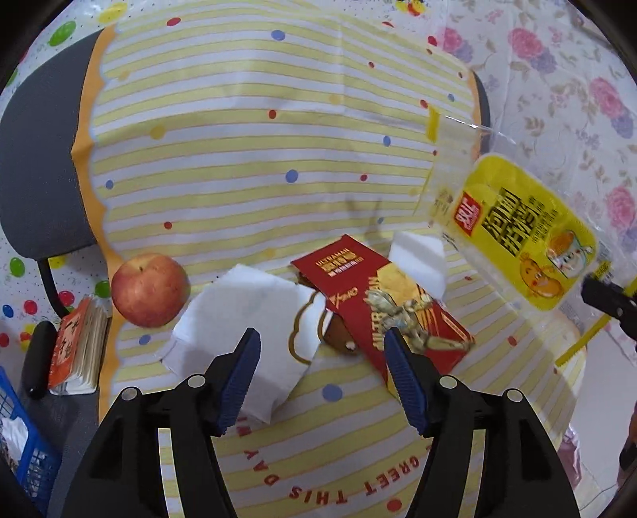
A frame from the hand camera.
> What's the depth of the red Ultraman box at x=382, y=303 in this frame, in cm? Write numbers in words.
Twenty-one centimetres
> How far is the point at x=146, y=234 from where the picture was taken, in cm? Write numbers in words.
Twenty-one centimetres
> Quick check: how far is the white foam block at x=418, y=259 from the yellow wrapper at x=526, y=235, in cm? Write numbers in words.
Fourteen centimetres
> Camera-to-yellow wrapper at x=526, y=235 range, in cm? Write numbers in words.
Thirteen centimetres
> Can you tell how far the white foam block at x=418, y=259 is from the camera, in cm? Write numbers in words.
Twenty-six centimetres
> Quick one: depth of the point at x=334, y=191, in cm? Write numbers in words.
Twenty-eight centimetres
> What's the camera depth reading for the point at x=416, y=460, in cm? Write numbers in words.
Twelve centimetres
